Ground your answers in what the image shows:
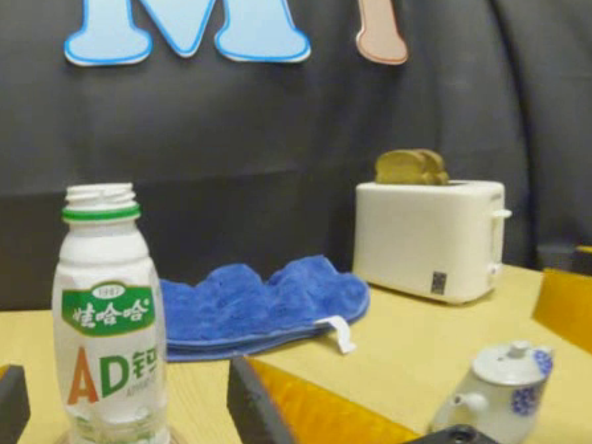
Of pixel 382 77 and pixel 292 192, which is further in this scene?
pixel 382 77

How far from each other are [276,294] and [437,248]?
23.5cm

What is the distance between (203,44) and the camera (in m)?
0.561

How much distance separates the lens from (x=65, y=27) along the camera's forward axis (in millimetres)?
453

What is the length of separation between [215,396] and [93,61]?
1.588 ft

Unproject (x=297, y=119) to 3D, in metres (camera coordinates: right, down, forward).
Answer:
(0.008, -0.177, 0.650)

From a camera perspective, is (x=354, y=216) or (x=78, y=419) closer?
(x=78, y=419)

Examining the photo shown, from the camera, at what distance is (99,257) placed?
185 mm

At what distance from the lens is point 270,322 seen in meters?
0.430

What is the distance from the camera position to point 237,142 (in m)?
0.599

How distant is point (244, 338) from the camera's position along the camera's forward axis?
1.352 feet

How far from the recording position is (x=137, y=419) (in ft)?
0.682

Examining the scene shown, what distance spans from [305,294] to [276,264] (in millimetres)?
159

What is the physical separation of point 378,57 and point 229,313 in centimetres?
59.0

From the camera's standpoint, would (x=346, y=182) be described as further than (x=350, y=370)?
Yes

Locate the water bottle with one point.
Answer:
(110, 338)

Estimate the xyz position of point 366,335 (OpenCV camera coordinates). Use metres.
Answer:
(0.091, 0.148, 0.483)

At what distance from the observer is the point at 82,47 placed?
1.536ft
